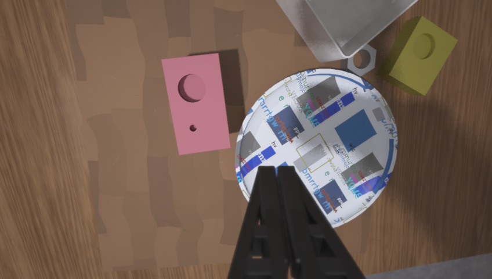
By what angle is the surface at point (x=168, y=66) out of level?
0 degrees
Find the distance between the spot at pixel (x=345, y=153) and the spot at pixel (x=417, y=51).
138 millimeters
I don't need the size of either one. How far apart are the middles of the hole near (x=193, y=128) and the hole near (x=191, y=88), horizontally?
34 millimeters
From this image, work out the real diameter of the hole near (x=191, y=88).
24 millimeters
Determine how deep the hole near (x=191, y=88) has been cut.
12 millimeters
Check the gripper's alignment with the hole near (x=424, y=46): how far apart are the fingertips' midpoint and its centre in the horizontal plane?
218 millimeters
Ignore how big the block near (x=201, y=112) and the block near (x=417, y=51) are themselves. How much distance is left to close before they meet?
184 millimeters
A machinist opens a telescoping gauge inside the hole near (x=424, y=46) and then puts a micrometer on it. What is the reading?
27 millimeters
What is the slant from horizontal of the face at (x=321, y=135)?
0 degrees
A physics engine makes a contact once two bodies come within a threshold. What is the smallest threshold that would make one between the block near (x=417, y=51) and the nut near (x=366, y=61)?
16 millimeters
